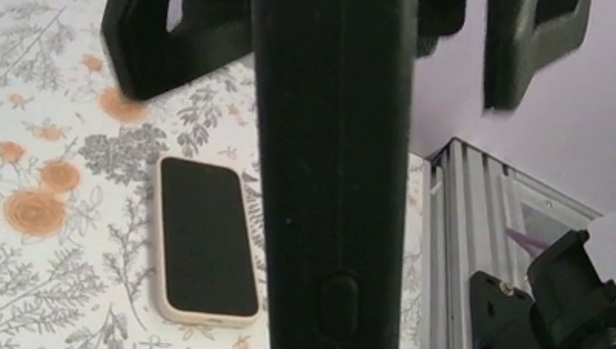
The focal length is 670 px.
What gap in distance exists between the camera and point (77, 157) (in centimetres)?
51.9

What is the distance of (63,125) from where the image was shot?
0.533 metres

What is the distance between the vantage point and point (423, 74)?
75.7cm

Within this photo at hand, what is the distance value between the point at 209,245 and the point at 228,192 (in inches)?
2.37

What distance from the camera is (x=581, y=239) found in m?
0.488

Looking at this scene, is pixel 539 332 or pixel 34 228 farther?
pixel 539 332

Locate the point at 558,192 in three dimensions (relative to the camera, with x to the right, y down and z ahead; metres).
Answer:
(0.317, 0.023, 0.839)

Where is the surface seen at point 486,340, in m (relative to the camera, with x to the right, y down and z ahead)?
(0.155, 0.144, 0.580)

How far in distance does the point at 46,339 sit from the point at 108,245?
8.6 cm

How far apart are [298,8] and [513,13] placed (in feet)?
0.167

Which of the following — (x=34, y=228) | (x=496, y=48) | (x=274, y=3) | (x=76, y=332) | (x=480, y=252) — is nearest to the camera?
(x=274, y=3)

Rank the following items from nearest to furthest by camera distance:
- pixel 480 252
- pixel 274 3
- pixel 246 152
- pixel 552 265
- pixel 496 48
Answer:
pixel 274 3
pixel 496 48
pixel 552 265
pixel 246 152
pixel 480 252

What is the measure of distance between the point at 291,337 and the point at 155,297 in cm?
42.2

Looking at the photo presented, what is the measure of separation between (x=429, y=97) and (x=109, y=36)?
0.698 m

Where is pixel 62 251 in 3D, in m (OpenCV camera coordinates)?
(-0.168, 0.052, 0.457)

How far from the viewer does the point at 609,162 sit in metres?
0.804

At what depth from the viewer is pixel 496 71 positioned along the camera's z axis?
92mm

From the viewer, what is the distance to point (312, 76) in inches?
2.14

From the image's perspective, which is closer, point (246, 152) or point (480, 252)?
point (246, 152)

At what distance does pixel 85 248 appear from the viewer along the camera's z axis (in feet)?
1.533

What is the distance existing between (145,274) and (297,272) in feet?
1.426

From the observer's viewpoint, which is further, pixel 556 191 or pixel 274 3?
pixel 556 191

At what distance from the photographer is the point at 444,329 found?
585mm
